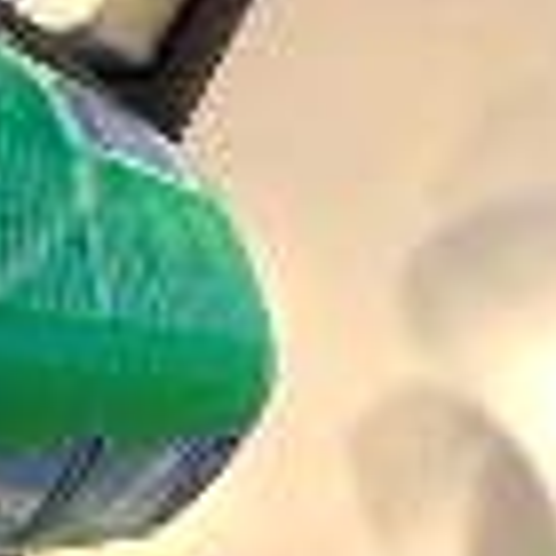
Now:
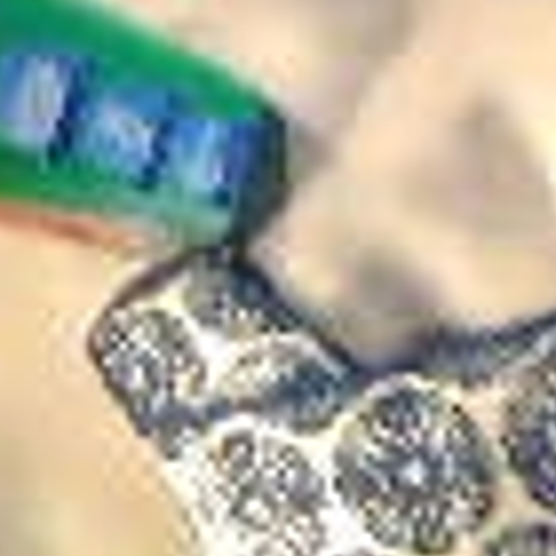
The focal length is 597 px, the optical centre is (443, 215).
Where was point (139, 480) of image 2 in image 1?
out of view
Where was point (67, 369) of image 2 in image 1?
out of view
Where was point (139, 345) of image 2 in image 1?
out of view
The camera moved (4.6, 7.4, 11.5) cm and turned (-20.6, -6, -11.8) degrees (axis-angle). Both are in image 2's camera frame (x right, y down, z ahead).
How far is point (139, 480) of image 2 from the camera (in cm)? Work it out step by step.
Same point in image 1: out of view, so can't triangulate
Estimated depth ≈ 19.8 cm
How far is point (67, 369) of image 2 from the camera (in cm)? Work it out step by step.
Same point in image 1: out of view, so can't triangulate
Estimated depth ≈ 22.2 cm
